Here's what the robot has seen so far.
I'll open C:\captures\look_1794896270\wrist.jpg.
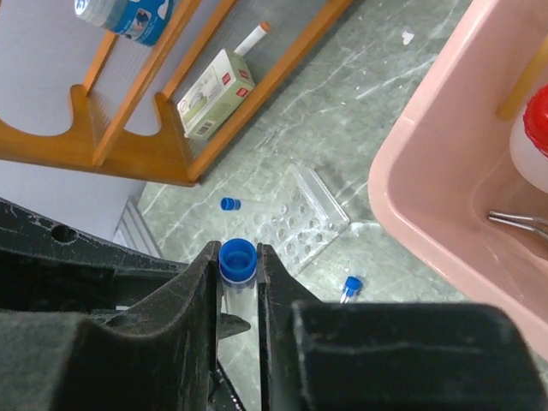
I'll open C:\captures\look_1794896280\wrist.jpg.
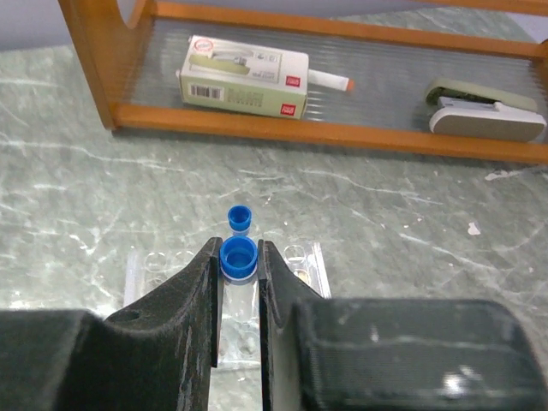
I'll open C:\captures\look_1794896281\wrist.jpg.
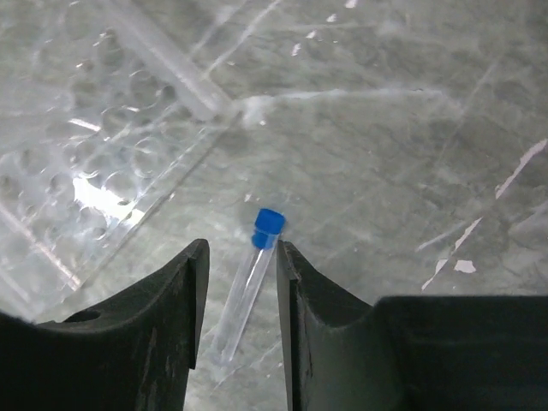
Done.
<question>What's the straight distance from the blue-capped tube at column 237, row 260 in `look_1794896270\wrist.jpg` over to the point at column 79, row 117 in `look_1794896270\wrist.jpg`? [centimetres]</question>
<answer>43.4 cm</answer>
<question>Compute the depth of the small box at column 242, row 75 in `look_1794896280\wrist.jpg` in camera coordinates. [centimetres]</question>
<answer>32.2 cm</answer>
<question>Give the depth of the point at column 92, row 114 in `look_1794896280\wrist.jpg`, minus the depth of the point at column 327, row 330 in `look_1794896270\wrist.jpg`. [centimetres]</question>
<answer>31.4 cm</answer>
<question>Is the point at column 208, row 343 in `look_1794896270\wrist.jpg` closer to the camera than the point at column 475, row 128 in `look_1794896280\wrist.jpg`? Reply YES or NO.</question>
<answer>YES</answer>
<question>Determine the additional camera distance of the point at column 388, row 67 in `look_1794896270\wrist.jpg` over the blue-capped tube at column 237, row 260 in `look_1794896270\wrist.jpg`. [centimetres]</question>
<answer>22.7 cm</answer>
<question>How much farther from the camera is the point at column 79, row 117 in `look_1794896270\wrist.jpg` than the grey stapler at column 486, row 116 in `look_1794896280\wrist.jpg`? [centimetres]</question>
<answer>12.1 cm</answer>
